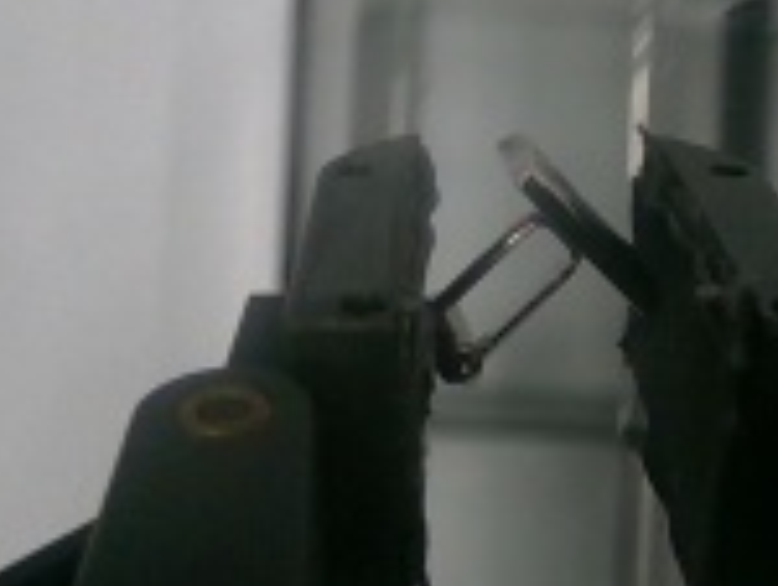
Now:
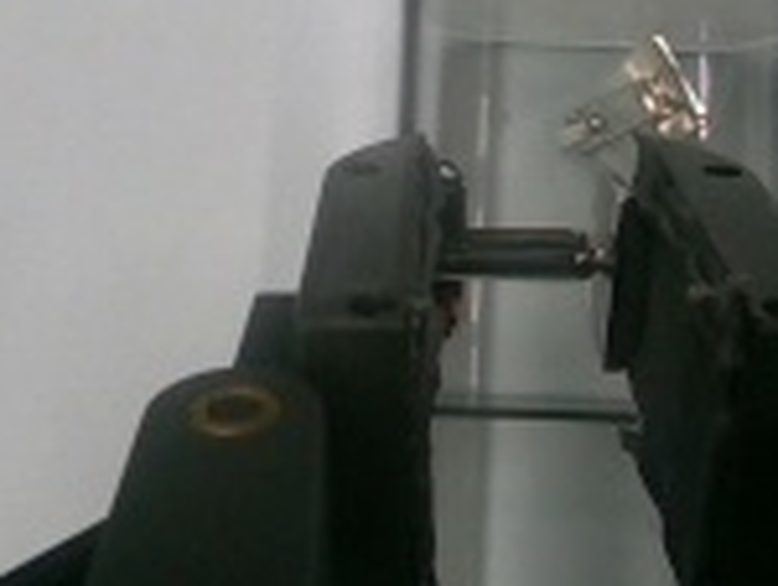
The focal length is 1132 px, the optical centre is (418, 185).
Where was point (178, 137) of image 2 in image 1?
[73, 105]
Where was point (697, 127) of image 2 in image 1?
[635, 101]
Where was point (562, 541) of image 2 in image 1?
[479, 535]
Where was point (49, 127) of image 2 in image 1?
out of view
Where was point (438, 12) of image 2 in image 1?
out of view
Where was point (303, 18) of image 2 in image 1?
out of view
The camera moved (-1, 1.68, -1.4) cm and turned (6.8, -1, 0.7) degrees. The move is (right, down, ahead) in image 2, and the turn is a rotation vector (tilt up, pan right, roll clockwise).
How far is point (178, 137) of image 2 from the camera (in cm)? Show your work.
Match in image 1: (73, 105)
Lens distortion: small
Corrected for the turn = (73, 105) rotated by (-6.8, 1, -0.7) degrees = (95, 244)
Parallax in y = 244 - 137 = 107 px
Pixels from centre = 244 - 185 = 59 px
Depth = (focal length · move down - pixels from centre · move ahead) / parallax = (1132 · 1.68 - 59 · (-1.4)) / 107 = (1901.76 - (-82.6)) / 107 = 1984.36 / 107 = 18.5 cm
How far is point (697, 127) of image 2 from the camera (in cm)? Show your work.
Match in image 1: (635, 101)
Lens distortion: small
Corrected for the turn = (635, 101) rotated by (-6.8, 1, -0.7) degrees = (655, 233)
Parallax in y = 233 - 127 = 106 px
Pixels from centre = 233 - 185 = 48 px
Depth = (focal length · move down - pixels from centre · move ahead) / parallax = (1132 · 1.68 - 48 · (-1.4)) / 106 = (1901.76 - (-67.2)) / 106 = 1968.96 / 106 = 18.6 cm
